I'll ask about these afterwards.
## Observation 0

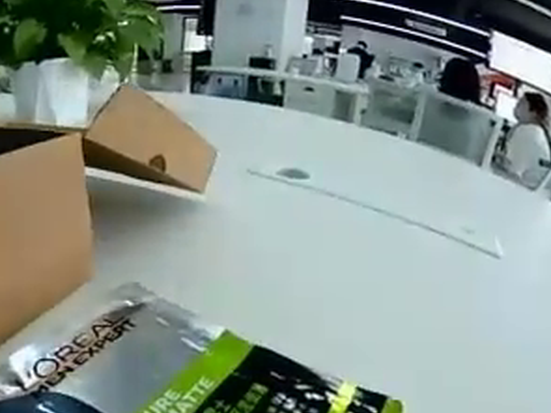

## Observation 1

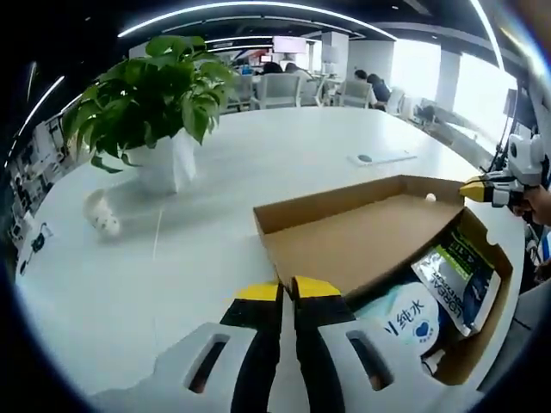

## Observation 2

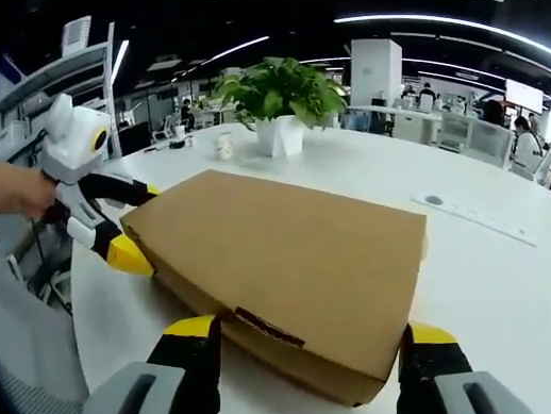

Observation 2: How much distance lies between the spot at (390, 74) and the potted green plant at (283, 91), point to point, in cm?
513.5

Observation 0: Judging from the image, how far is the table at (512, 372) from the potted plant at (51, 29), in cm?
69.9

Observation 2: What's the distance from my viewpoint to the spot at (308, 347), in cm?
8.0

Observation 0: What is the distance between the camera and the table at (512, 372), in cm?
19.9

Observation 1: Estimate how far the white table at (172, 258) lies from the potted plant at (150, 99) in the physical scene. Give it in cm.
24.5

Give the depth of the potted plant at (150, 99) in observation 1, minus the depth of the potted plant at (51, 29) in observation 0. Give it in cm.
-32.6

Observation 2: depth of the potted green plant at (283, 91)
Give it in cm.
55.1

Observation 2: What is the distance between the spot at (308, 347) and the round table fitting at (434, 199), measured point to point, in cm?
43.1

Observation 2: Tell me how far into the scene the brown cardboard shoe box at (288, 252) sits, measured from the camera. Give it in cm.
13.5

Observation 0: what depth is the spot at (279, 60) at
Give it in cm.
523.5

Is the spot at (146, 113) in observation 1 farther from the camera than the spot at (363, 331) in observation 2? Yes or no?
yes

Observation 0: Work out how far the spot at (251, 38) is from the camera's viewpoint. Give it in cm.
522.8

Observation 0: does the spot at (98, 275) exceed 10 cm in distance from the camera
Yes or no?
yes

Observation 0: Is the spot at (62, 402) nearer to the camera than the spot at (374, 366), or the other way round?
spot at (62, 402)

